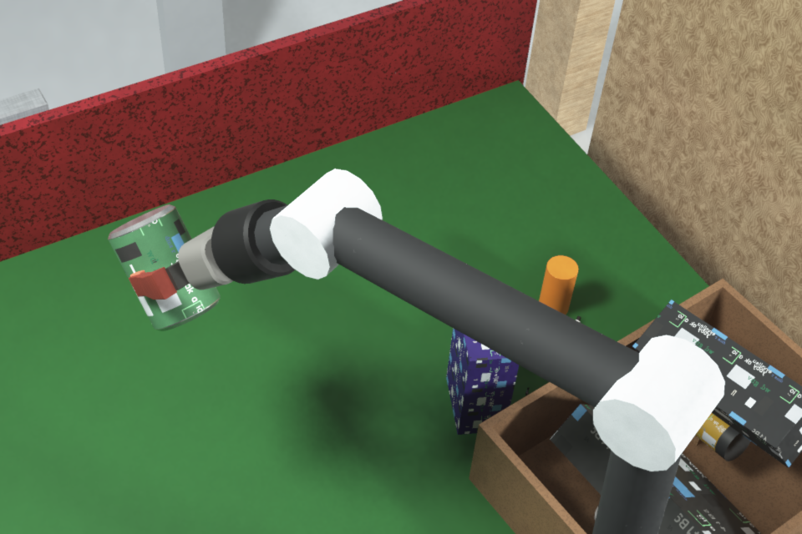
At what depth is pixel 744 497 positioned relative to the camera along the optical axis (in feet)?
4.916

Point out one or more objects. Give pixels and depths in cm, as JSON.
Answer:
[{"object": "cylinder", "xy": [559, 283], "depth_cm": 161.4}, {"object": "box", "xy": [748, 385], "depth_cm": 139.8}]

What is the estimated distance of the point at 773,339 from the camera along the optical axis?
152.6cm

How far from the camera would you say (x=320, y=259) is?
1020 mm

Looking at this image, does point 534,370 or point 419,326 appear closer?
point 534,370

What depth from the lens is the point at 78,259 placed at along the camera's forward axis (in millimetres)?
1694

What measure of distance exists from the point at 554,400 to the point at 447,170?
1.631 ft

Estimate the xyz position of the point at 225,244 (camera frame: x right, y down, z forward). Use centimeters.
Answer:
(-15.8, -2.0, 109.9)

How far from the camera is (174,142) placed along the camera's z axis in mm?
1694

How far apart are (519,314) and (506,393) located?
0.583 meters

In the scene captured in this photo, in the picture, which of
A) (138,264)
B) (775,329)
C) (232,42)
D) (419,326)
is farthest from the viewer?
(232,42)

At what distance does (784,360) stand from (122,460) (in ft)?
2.709

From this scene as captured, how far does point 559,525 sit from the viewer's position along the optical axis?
1346mm

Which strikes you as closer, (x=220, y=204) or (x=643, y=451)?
(x=643, y=451)

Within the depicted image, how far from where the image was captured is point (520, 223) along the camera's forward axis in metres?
1.782

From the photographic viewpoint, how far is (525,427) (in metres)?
1.472

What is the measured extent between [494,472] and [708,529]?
0.255m

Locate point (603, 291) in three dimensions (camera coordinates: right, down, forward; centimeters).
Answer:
(28.2, 3.4, 170.6)
